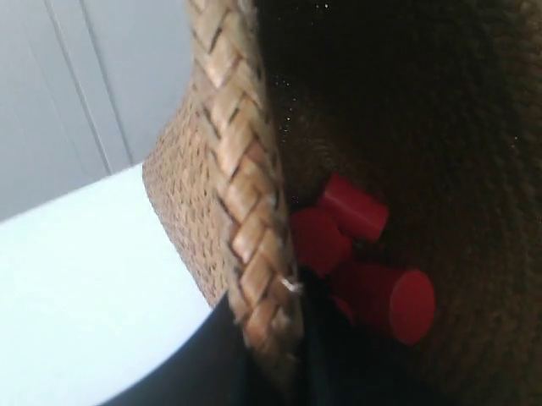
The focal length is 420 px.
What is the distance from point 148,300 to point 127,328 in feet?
0.13

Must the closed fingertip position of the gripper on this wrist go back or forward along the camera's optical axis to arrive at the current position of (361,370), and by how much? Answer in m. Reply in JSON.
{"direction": "back", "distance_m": 0.052}

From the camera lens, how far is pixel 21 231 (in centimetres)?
61.8

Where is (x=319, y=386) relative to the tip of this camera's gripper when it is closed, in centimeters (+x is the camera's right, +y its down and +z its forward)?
(0.6, -0.1, -5.6)

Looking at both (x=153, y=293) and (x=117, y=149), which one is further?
(x=117, y=149)

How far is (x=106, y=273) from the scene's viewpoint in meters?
0.55

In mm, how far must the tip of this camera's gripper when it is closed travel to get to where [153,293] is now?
444

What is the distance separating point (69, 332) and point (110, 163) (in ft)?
1.00

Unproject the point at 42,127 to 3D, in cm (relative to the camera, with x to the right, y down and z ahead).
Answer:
(-33.9, -8.5, 62.8)

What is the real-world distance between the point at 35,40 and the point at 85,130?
0.475ft

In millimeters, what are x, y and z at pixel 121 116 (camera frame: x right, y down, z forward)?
(-241, -110, 681)

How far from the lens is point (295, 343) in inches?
3.08

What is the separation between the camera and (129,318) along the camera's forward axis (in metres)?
0.50

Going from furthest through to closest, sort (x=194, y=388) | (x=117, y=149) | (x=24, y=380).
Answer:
(x=117, y=149), (x=24, y=380), (x=194, y=388)

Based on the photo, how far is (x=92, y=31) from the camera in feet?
1.99

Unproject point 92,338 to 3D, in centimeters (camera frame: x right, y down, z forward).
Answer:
(-20.3, 17.7, 48.3)

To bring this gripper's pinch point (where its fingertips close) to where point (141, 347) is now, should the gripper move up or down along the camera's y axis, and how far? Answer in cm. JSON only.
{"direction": "down", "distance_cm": 15.1}

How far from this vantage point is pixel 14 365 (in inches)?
18.21

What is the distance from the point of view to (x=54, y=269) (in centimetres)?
56.2

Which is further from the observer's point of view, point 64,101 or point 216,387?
point 64,101

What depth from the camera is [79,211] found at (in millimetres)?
646

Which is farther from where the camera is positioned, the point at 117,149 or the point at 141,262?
the point at 117,149

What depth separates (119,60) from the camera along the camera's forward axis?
0.64 meters

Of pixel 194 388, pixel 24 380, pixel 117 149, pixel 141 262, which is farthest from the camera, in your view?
pixel 117 149

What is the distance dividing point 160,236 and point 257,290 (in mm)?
544

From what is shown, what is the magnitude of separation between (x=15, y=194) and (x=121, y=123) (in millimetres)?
190

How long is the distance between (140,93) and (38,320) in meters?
0.36
